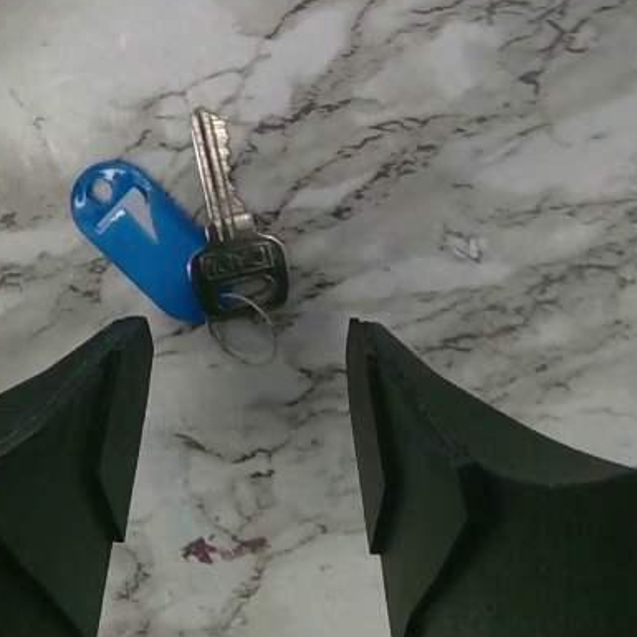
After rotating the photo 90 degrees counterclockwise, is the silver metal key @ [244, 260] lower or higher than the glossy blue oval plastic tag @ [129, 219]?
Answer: higher
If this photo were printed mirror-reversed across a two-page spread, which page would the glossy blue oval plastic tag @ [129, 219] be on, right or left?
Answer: right
